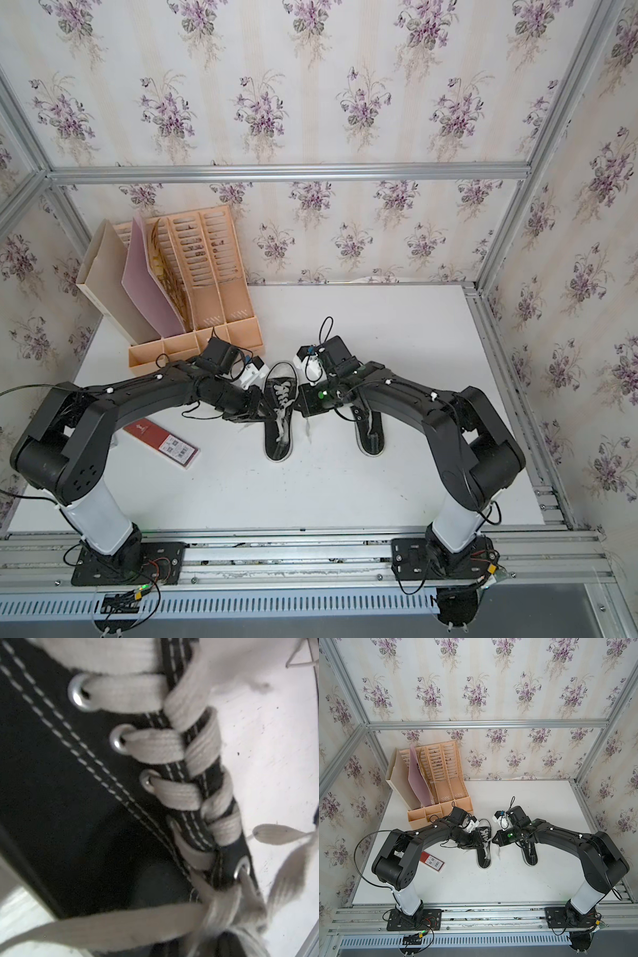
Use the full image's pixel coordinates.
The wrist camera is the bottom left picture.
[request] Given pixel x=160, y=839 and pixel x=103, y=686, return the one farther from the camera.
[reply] Pixel x=160, y=839.
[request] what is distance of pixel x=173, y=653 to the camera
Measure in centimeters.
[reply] Around 7.2 centimetres.
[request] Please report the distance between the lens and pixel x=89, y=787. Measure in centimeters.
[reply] Around 9.0 centimetres.
